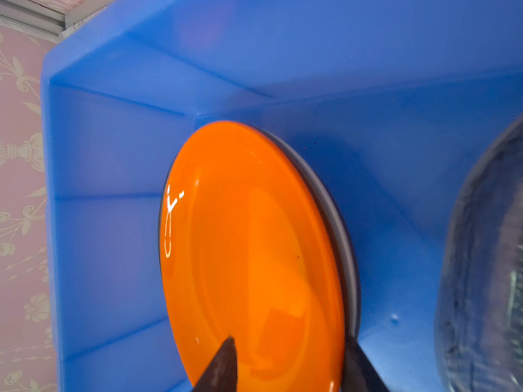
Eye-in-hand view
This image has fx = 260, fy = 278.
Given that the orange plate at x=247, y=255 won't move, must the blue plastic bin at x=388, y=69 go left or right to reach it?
left
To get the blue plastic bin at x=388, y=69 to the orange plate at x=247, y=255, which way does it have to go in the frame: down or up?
down
